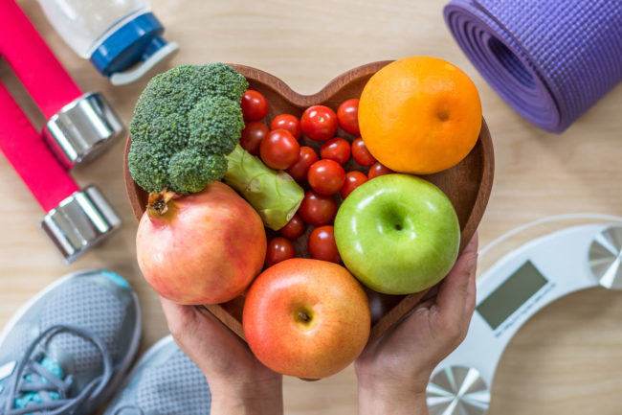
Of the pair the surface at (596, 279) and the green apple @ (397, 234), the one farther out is the surface at (596, 279).
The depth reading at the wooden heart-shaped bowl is 0.474 m.
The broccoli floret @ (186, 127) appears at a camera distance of 0.418 m.
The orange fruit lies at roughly 0.411 m from the camera.
